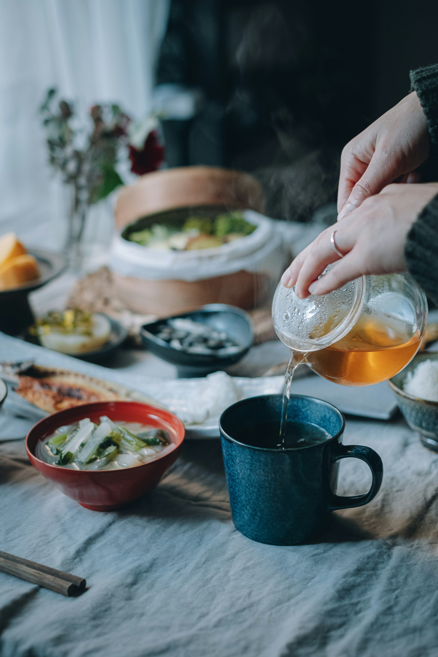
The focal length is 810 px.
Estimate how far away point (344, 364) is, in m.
0.578
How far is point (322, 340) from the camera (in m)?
0.557
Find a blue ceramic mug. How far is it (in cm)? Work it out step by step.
Pixel: (287, 472)
Edges: (248, 399), (320, 531)
Size in the image = sqrt((320 - 248)^2 + (531 - 399)^2) = 150 px
Physical size: about 10.4 cm
Depth = focal length * physical size / size in the image = 810 * 10.4 / 150 = 56.2 cm
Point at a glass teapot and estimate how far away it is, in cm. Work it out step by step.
Pixel: (355, 328)
Edges: (276, 332), (426, 321)
Size in the image = sqrt((426 - 276)^2 + (332 - 321)^2) = 150 px
Physical size: about 10.6 cm
Depth = focal length * physical size / size in the image = 810 * 10.6 / 150 = 57.2 cm
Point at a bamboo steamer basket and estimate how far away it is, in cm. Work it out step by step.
Pixel: (190, 198)
Edges: (183, 312), (194, 167)
Size in the image = sqrt((194 - 183)^2 + (312 - 167)^2) = 145 px
Physical size: about 21.6 cm
Depth = focal length * physical size / size in the image = 810 * 21.6 / 145 = 120.7 cm
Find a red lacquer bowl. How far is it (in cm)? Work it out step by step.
Pixel: (107, 480)
Edges: (35, 467), (182, 442)
Size in the image = sqrt((182 - 35)^2 + (467 - 442)^2) = 149 px
Physical size: about 11.0 cm
Depth = focal length * physical size / size in the image = 810 * 11.0 / 149 = 59.8 cm
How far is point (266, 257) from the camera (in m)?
1.024
